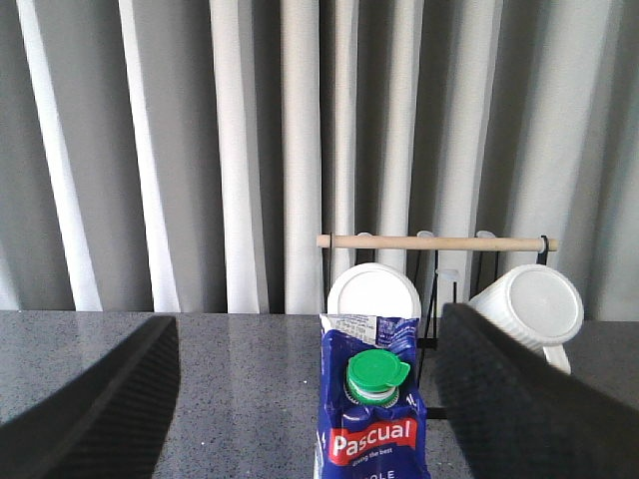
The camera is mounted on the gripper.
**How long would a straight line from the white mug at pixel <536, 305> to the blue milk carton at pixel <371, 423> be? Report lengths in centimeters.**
approximately 24.6 centimetres

